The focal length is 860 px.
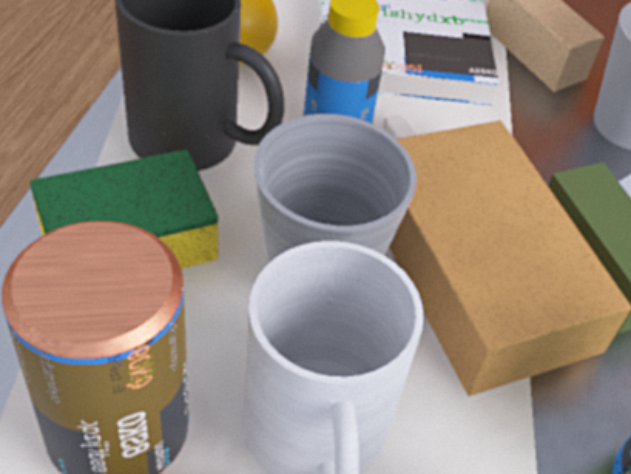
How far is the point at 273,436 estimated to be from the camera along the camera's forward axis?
39.8 cm

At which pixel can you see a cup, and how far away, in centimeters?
(330,184), 49.4 centimeters

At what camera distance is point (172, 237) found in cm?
47.8

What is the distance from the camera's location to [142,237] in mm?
359

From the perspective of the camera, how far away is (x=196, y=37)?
1.563 ft

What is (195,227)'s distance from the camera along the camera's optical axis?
0.479 m

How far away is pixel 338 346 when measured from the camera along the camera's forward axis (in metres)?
0.455

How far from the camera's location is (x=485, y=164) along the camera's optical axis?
1.695 feet

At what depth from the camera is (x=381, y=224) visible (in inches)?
16.50

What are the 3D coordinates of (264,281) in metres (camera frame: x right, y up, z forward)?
(-0.022, -0.019, 0.380)
